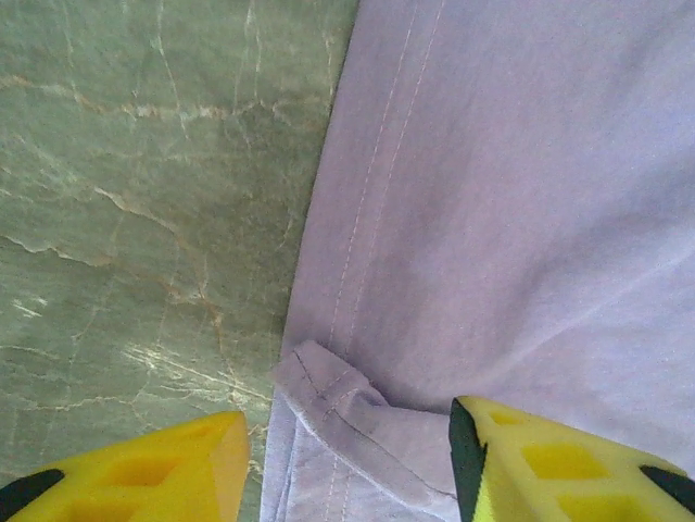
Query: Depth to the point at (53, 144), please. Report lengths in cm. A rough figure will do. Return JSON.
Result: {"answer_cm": 11}
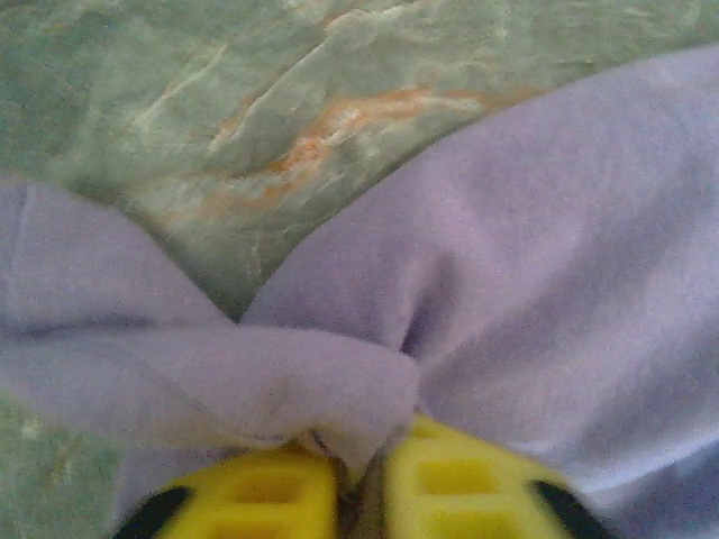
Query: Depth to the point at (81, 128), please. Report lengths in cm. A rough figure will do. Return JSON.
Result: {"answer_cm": 8}
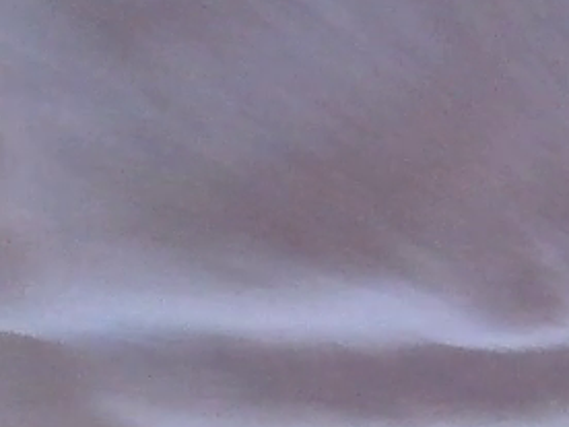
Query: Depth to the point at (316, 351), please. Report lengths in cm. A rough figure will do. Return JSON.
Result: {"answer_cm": 11}
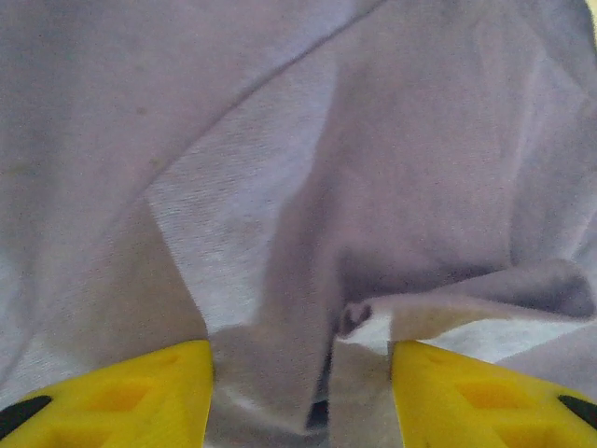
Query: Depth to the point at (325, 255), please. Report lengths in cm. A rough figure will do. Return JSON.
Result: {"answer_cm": 10}
